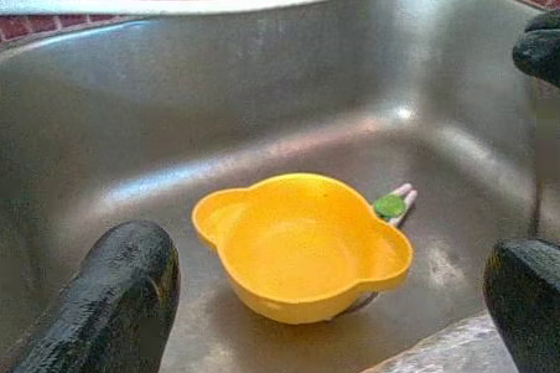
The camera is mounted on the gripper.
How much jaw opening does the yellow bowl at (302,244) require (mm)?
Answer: 110
